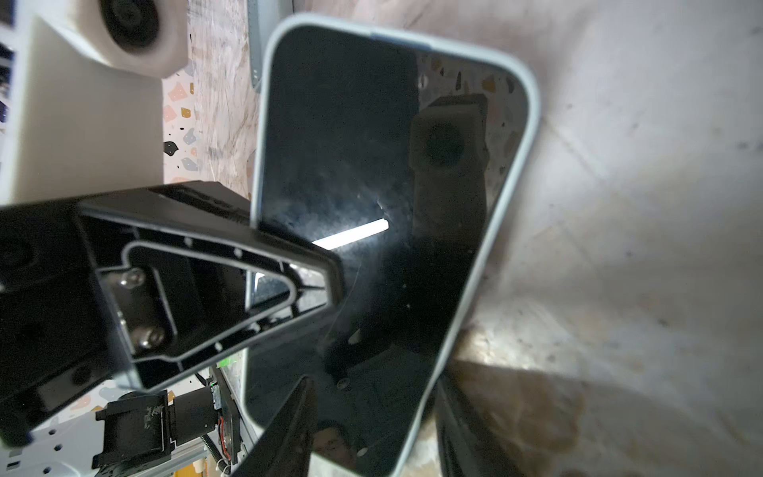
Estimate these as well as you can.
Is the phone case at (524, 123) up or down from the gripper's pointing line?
Up.
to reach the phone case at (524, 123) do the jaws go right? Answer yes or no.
Yes.
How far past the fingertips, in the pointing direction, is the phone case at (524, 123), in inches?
Roughly 0.3 inches.
